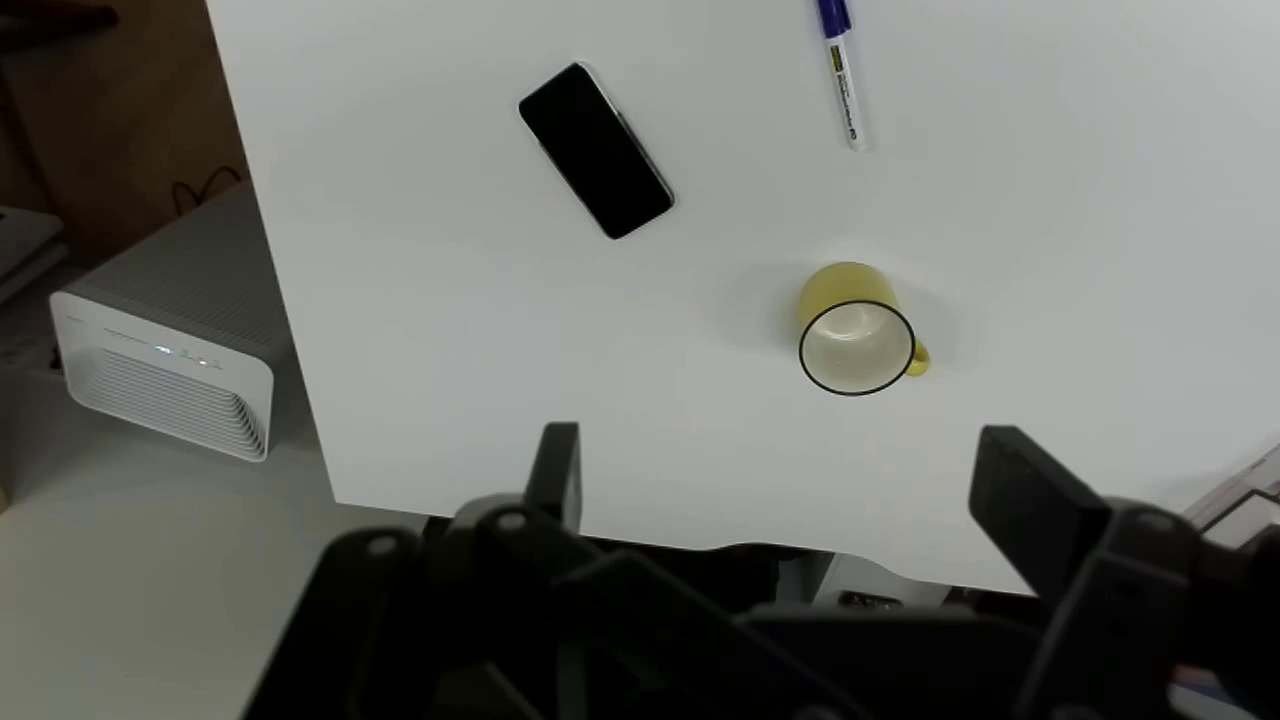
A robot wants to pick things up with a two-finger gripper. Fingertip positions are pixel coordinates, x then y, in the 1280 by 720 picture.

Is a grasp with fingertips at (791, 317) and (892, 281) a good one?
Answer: Yes

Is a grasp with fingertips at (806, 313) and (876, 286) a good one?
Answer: No

